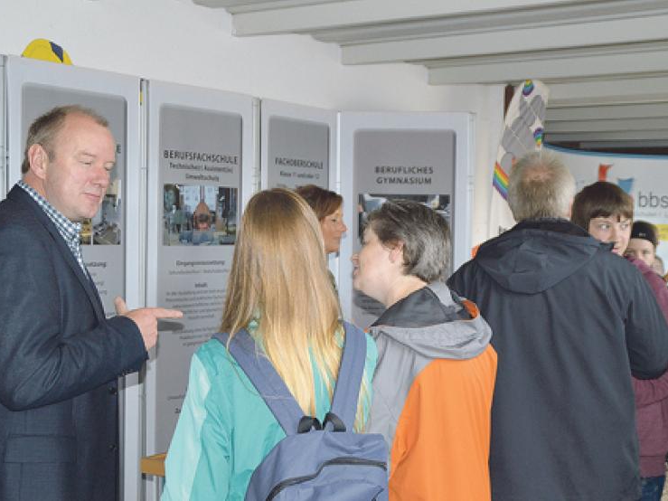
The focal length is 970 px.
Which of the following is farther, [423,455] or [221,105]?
[221,105]

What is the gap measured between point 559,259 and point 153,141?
103 inches

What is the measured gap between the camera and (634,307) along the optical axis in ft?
8.58

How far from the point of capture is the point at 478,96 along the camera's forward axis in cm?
820

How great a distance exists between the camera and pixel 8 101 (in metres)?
3.97

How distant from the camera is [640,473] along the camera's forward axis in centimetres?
295

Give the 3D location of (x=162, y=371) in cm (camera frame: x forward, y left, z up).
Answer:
(484, 86, -60)

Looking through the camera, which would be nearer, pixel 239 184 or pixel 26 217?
pixel 26 217

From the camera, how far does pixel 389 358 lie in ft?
6.96

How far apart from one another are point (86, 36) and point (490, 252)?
2704 millimetres

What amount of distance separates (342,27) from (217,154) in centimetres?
133

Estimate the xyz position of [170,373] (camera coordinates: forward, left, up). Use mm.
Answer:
(4883, 825, -618)

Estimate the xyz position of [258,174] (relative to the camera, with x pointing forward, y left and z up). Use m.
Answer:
(5.41, 0.42, 0.43)

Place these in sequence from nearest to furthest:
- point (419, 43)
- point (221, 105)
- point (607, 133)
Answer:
point (221, 105) → point (419, 43) → point (607, 133)

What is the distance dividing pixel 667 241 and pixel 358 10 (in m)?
6.72

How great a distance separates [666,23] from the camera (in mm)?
5390

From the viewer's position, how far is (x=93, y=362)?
2117 millimetres

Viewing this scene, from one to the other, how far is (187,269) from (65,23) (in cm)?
134

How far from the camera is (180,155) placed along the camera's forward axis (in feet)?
16.0

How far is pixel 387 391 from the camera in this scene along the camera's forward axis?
2.10 meters

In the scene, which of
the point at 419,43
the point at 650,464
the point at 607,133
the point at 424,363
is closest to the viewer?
the point at 424,363

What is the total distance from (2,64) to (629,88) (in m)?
5.32

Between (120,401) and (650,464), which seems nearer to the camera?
(650,464)
